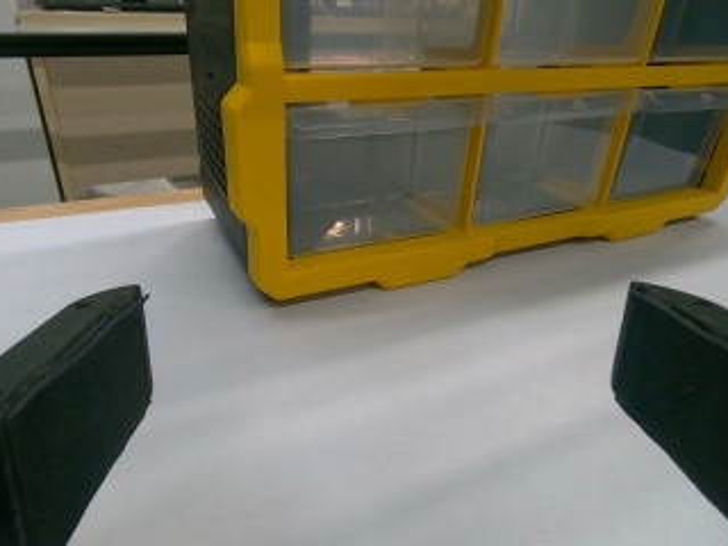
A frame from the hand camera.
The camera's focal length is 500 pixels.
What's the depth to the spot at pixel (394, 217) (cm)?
around 29.1 cm
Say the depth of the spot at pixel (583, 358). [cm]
around 25.0 cm
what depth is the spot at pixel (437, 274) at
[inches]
around 12.1 in
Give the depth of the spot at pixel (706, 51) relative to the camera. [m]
around 0.350 m
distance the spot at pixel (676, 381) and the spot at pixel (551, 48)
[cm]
around 25.6 cm
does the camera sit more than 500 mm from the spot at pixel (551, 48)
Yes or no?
no
